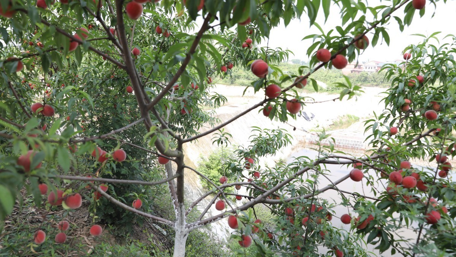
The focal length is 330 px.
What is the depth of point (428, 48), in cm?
214.8
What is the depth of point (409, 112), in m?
2.108
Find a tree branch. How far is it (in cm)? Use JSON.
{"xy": [114, 181], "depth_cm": 174.2}
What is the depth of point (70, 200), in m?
1.750
